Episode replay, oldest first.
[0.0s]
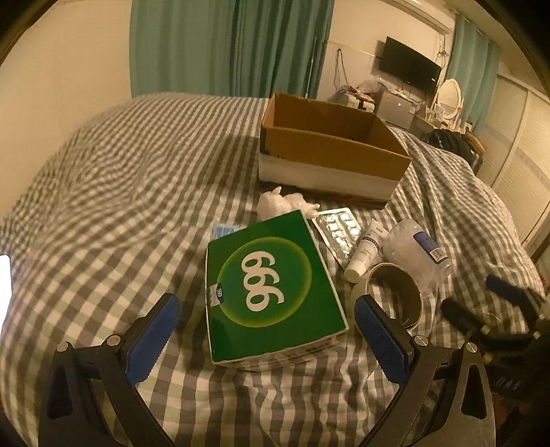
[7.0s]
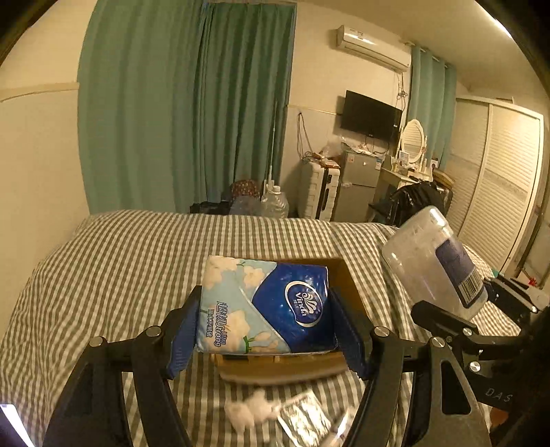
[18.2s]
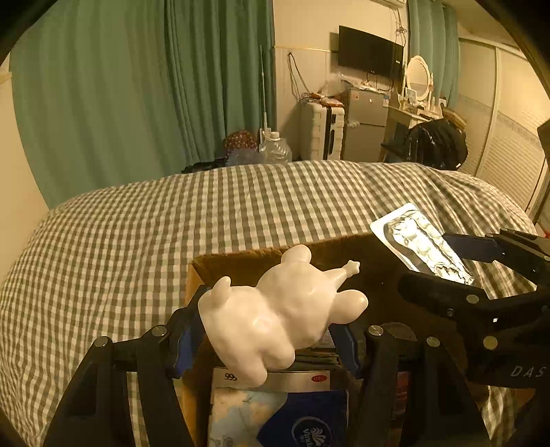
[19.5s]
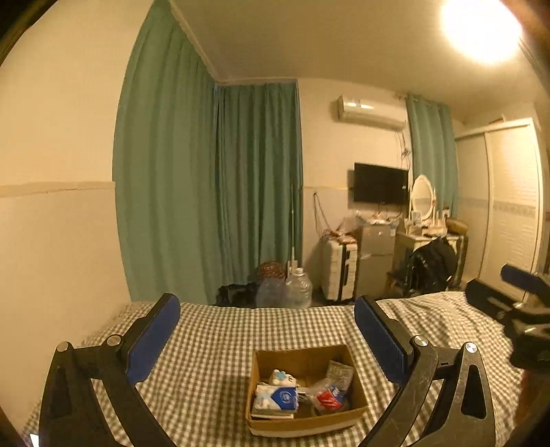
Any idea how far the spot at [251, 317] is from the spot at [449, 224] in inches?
100.8
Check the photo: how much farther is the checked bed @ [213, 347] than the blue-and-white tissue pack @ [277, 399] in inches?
9.7
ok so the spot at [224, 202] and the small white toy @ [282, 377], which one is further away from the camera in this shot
spot at [224, 202]
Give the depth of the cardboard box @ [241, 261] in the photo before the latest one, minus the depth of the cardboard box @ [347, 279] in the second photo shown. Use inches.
-7.5
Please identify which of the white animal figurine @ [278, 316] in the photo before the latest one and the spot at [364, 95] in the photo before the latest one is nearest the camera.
white animal figurine @ [278, 316] in the photo before the latest one
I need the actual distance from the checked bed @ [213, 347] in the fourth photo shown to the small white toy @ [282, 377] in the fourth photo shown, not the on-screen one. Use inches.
9.4
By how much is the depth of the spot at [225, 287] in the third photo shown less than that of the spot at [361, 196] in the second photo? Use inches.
69.1
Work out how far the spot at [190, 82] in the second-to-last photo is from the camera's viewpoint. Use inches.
54.3
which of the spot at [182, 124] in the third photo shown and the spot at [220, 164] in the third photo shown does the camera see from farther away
spot at [220, 164] in the third photo shown
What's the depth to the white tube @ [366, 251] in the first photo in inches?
8.3
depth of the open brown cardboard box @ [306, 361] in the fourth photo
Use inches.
16.1
